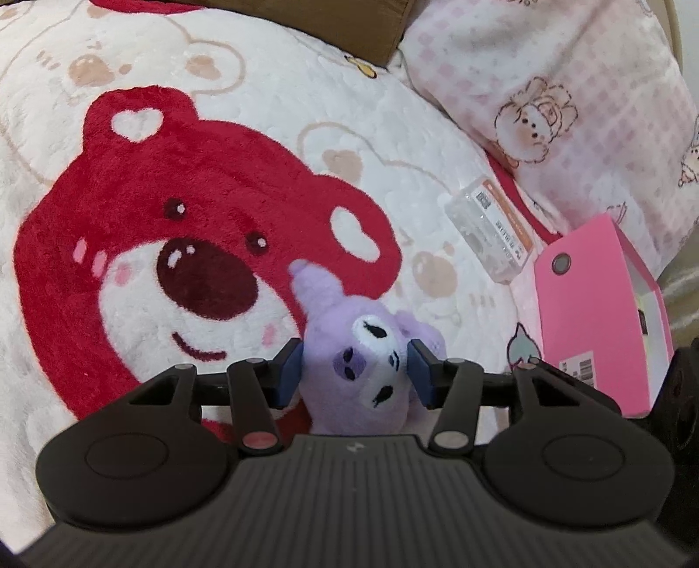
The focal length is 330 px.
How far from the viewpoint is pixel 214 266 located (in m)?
0.156

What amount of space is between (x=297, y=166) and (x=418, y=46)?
22.7 centimetres

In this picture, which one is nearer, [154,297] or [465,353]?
[154,297]

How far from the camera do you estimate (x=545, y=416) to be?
60 millimetres

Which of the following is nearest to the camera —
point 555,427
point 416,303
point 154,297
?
point 555,427

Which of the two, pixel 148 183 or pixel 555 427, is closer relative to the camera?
pixel 555 427

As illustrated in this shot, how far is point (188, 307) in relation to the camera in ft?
0.466

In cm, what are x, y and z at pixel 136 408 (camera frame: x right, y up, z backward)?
(-5.4, -3.4, -6.2)

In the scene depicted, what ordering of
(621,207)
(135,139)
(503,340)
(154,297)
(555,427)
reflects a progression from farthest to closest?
(621,207)
(503,340)
(135,139)
(154,297)
(555,427)

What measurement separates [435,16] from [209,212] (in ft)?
1.071

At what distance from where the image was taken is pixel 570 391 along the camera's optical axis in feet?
0.227

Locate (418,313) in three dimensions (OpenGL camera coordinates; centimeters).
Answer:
(4.5, -3.0, -22.2)

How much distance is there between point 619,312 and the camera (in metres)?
0.218

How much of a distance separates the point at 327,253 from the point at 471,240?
0.478ft

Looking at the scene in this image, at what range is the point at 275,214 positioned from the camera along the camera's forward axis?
18.8 cm

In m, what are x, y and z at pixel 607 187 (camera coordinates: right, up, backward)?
(0.366, 0.118, -0.352)

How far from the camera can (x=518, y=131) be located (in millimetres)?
337

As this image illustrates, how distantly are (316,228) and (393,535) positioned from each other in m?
0.178

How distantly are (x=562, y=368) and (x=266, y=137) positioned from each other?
0.325 meters

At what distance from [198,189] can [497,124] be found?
0.333 m

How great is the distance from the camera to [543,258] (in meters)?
0.324

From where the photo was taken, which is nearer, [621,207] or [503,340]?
[503,340]

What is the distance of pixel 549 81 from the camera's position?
29.0 cm
